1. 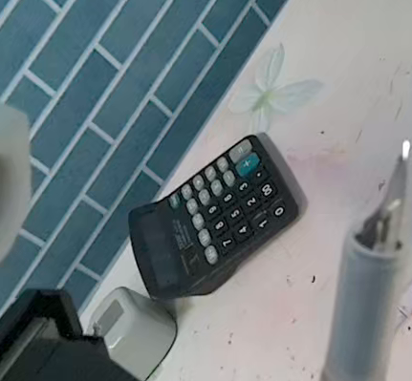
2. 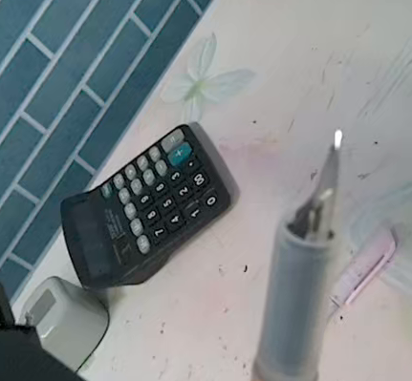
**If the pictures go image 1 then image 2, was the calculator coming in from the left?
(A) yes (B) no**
B

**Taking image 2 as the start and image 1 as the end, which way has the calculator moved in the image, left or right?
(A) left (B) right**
B

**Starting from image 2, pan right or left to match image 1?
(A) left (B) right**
A

